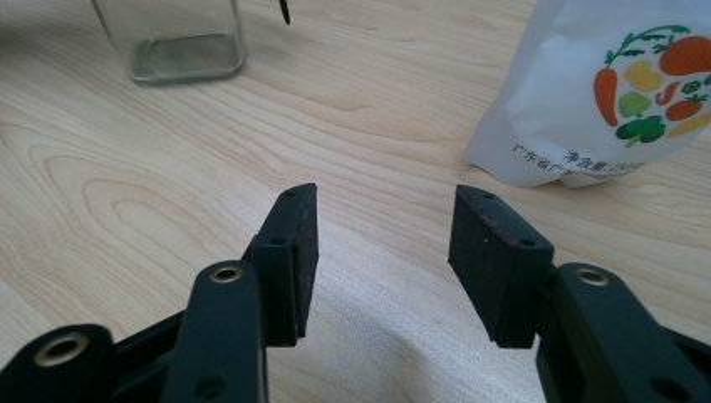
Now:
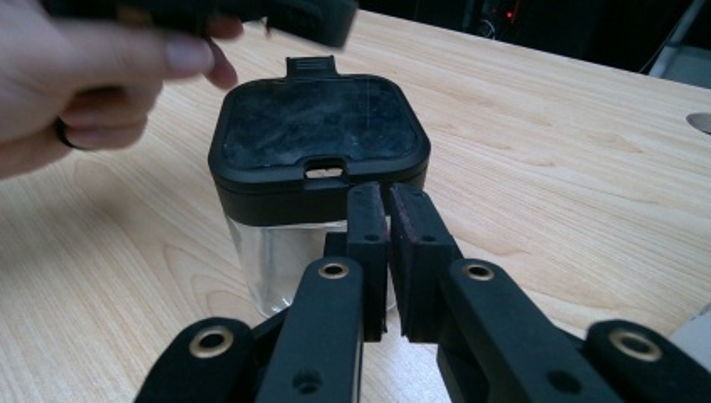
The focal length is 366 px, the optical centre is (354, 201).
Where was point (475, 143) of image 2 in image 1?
[343, 26]
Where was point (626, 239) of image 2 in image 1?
[462, 93]
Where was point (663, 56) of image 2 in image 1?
out of view
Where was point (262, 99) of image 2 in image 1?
out of view
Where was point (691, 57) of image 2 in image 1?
out of view
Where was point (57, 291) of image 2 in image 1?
out of view
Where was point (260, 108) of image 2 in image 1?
out of view
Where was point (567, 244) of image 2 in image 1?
[410, 99]
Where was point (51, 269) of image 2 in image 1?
out of view
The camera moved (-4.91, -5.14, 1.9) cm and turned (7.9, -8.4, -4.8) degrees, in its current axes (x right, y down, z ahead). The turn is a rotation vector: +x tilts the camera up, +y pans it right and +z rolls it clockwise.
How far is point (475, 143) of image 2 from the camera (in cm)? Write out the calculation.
Same point in image 1: (343, 26)
Lens distortion: small
Without the rotation = (343, 26) rotated by (-7.9, 8.4, 4.8) degrees = (408, 85)
Disparity in x = 408 − 475 = -67 px
Pixels from centre = 408 − 354 = 54 px
Depth = (focal length × move right − pixels from centre × move ahead) ÷ disparity = (366 × (-4.91) − 54 × 1.9) ÷ (-67) = (-1797.06 − 102.6) ÷ (-67) = -1899.66 ÷ (-67) = 28.4 cm
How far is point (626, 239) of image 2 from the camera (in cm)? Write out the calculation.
Same point in image 1: (462, 93)
Lens distortion: small
Without the rotation = (462, 93) rotated by (-7.9, 8.4, 4.8) degrees = (526, 153)
Disparity in x = 526 − 626 = -100 px
Pixels from centre = 526 − 354 = 172 px
Depth = (focal length × move right − pixels from centre × move ahead) ÷ disparity = (366 × (-4.91) − 172 × 1.9) ÷ (-100) = (-1797.06 − 326.8) ÷ (-100) = -2123.86 ÷ (-100) = 21.2 cm
